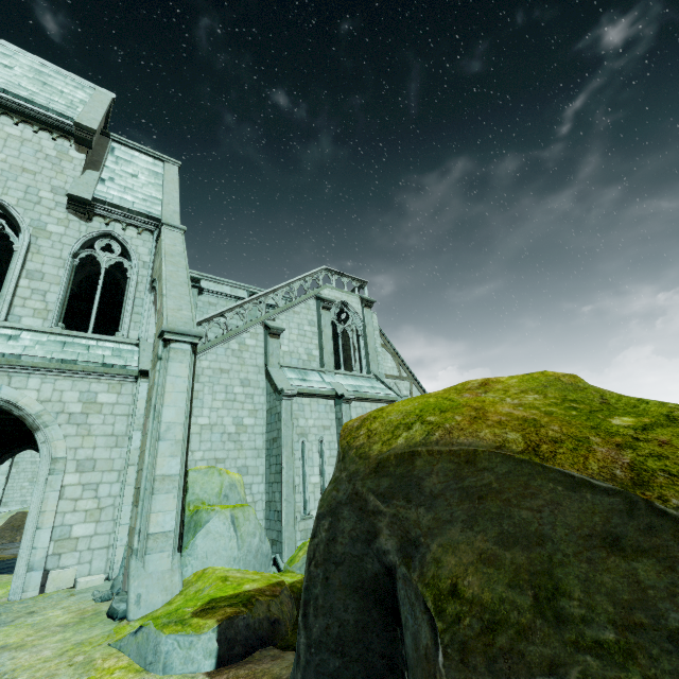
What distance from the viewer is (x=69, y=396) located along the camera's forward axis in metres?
10.1

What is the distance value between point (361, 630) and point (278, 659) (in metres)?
2.47

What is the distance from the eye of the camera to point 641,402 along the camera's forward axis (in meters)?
3.62

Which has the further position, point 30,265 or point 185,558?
point 30,265

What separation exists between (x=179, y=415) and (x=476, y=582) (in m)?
7.23

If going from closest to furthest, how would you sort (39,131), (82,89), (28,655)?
(28,655) → (39,131) → (82,89)

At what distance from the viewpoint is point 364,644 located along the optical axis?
2.90 metres

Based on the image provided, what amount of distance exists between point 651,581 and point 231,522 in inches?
321

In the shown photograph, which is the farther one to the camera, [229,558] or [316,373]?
[316,373]

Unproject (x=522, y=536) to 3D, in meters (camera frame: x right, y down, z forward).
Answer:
(1.27, 1.37, 2.36)

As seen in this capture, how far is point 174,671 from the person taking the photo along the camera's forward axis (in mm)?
4207

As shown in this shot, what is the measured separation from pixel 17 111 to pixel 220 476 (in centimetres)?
1522

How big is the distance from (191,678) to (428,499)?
12.7 ft

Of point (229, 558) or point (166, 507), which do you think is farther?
point (229, 558)

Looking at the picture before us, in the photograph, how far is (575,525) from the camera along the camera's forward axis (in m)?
2.23

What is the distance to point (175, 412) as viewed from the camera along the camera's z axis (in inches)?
307

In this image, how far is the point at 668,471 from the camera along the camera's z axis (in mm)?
2289

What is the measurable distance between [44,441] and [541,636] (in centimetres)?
1214

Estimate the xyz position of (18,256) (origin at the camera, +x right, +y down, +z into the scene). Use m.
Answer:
(-10.50, -2.73, 11.11)

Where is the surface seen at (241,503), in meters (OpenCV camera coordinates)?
(-2.77, 4.63, 9.59)

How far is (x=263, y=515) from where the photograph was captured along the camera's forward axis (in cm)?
1356

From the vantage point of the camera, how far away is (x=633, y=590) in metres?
1.84

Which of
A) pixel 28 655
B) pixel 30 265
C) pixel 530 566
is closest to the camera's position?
pixel 530 566
